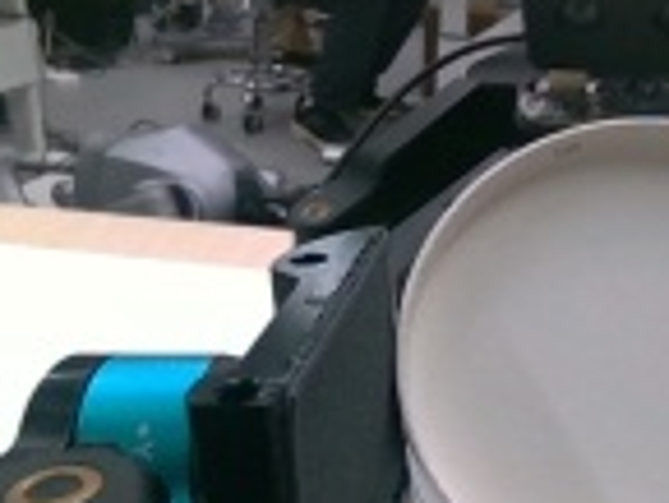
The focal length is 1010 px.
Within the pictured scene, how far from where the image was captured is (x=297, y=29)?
3.338 meters

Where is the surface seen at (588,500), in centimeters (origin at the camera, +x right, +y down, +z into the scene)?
(2.2, 2.2, 8.6)

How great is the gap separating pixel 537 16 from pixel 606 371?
0.365 feet

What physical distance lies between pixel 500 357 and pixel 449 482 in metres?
0.012

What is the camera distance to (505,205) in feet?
0.320

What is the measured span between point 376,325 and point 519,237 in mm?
16

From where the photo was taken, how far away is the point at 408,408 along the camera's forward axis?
93 mm

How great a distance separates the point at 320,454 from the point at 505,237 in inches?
1.17

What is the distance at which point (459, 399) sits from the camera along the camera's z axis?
0.304 feet

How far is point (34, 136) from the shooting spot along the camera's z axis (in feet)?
8.871

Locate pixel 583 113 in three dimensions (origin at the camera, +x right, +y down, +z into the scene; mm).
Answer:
(48, -27, 190)

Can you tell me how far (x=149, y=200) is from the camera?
6.409ft

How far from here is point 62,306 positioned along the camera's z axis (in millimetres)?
557

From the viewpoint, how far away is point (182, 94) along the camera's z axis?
11.013 feet

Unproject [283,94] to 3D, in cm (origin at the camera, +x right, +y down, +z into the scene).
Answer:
(-14.0, -49.6, 333.0)

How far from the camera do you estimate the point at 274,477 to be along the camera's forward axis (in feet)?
0.246
